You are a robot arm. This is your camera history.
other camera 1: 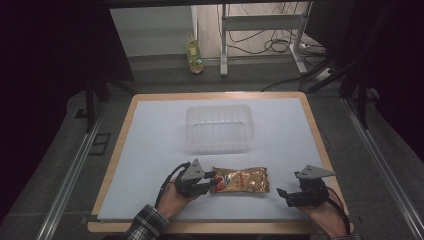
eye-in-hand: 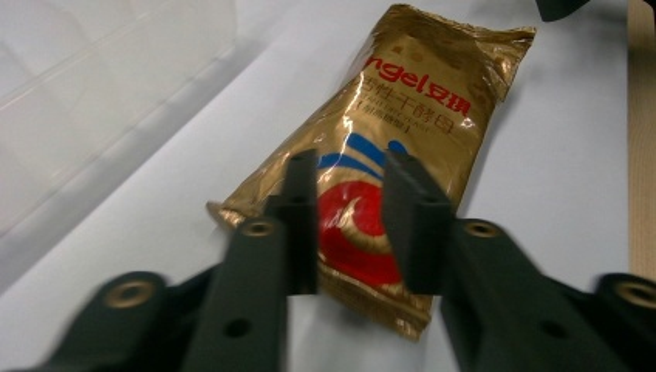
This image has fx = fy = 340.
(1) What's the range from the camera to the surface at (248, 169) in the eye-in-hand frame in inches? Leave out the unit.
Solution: 6.7
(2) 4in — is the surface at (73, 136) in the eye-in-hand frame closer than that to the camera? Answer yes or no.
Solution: no
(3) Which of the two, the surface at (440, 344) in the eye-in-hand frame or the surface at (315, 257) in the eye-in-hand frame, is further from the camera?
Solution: surface at (440, 344) in the eye-in-hand frame
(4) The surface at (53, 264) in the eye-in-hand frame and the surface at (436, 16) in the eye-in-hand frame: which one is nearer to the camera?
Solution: surface at (53, 264) in the eye-in-hand frame
